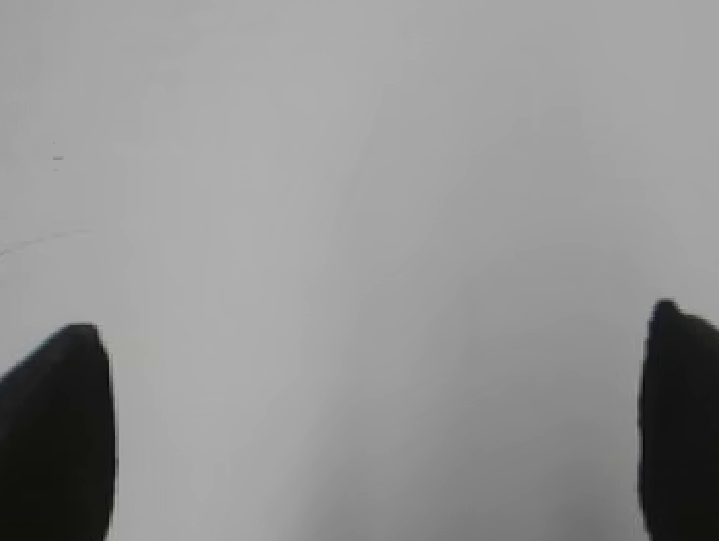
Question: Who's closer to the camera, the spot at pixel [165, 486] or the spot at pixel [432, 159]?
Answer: the spot at pixel [165, 486]

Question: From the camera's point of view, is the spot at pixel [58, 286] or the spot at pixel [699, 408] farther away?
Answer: the spot at pixel [58, 286]

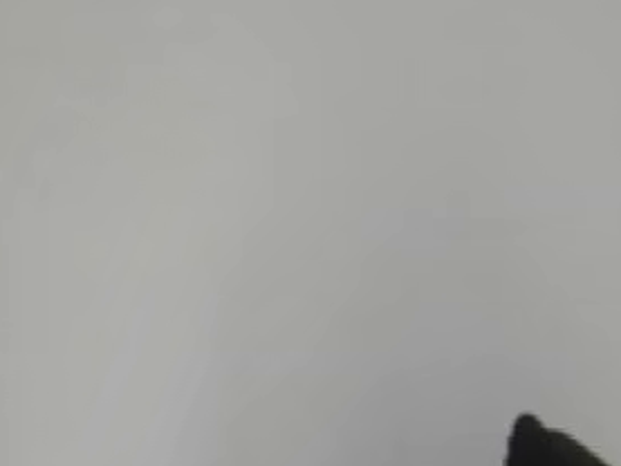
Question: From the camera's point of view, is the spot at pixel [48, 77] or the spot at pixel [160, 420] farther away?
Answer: the spot at pixel [48, 77]

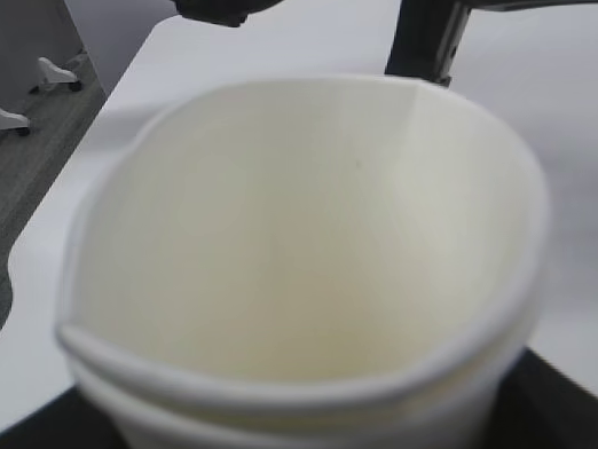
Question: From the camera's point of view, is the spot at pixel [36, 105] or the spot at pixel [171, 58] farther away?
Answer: the spot at pixel [36, 105]

